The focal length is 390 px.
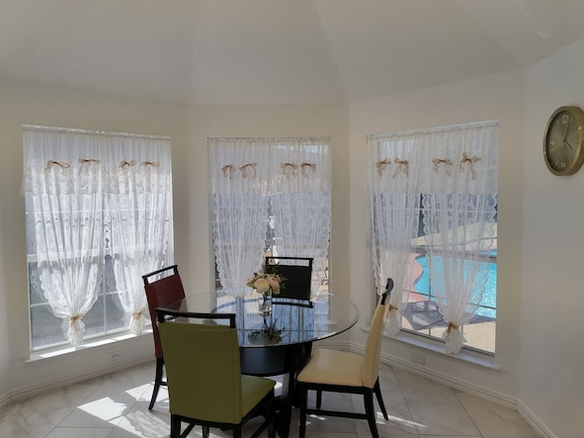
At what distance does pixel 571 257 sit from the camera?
2.34 m

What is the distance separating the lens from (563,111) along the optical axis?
7.64 feet

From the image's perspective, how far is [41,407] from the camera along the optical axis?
301 cm

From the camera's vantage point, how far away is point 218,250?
13.1 feet

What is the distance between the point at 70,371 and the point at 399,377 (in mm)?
2833

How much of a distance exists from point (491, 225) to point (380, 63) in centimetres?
158

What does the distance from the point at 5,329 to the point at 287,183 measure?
8.55ft

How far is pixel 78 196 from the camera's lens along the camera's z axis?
3399 mm

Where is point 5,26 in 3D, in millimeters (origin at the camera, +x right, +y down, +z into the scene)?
(-1918, -1291, 2640)

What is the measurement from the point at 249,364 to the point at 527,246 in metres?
2.13

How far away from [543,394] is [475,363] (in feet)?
1.78

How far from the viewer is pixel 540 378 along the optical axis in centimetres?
265

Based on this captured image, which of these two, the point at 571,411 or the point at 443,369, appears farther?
the point at 443,369

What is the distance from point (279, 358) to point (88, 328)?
1.99 m

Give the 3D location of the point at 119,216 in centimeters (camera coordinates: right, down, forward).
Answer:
(-159, -3, 363)

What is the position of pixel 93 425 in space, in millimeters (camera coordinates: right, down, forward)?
(-1385, 1441, 2775)

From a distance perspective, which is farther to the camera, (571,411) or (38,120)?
(38,120)

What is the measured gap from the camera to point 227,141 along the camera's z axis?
3936 millimetres

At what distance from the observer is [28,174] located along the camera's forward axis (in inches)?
124

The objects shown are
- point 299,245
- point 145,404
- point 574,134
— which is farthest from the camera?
point 299,245

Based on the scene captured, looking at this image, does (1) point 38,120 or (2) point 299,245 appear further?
(2) point 299,245

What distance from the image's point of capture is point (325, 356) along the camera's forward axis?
2768 millimetres

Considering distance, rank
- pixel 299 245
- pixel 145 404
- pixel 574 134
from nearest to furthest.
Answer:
1. pixel 574 134
2. pixel 145 404
3. pixel 299 245
